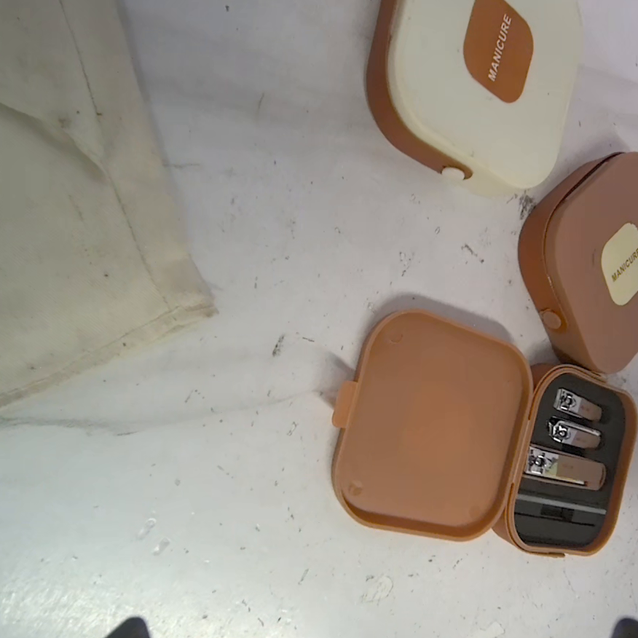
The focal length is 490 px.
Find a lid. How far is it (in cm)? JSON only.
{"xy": [599, 252], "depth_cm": 28.8}
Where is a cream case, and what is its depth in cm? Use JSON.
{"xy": [478, 30], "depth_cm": 22.8}
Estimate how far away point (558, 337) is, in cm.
30.2
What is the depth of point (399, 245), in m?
0.250
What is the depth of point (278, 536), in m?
0.232
